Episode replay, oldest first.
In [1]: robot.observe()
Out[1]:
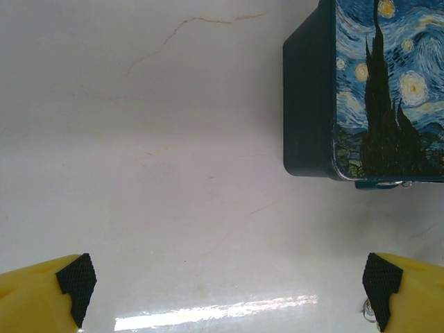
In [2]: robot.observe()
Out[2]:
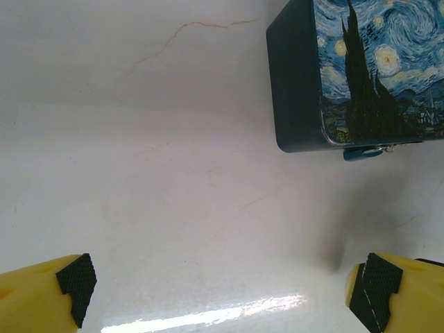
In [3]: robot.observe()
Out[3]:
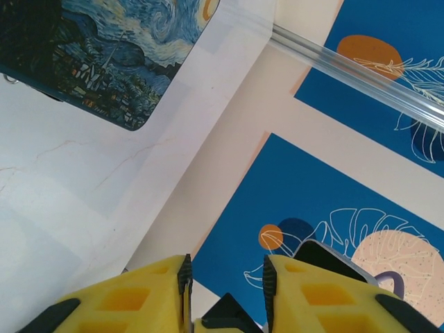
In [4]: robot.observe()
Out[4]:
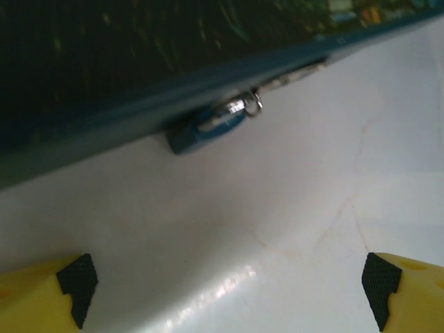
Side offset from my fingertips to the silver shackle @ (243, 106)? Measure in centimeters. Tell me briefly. Best guess: 0.4 cm to the right.
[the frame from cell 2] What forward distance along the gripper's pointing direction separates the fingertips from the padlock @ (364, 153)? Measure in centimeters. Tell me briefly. 16.7 cm more.
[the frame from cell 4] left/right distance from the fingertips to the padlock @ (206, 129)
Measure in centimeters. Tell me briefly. For the padlock @ (206, 129): 0.7 cm to the left.
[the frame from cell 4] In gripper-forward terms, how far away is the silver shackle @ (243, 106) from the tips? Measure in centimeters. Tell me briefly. Close to 0.8 cm.
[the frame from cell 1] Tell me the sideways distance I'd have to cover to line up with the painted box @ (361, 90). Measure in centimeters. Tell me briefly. It's 8.5 cm to the right.
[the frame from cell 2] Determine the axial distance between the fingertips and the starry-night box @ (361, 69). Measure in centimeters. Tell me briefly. That'd be 13.4 cm.
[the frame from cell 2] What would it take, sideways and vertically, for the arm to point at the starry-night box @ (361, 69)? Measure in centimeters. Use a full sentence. Move 9.6 cm to the right and 5.0 cm up to align with the starry-night box @ (361, 69).
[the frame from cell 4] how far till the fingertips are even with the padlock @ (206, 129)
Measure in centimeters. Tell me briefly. 1.5 cm more.
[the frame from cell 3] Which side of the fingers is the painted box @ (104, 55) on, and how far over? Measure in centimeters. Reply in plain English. 6.3 cm to the left to line up with the painted box @ (104, 55).
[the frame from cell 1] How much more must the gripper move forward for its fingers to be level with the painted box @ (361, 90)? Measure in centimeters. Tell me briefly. Close to 10.5 cm.
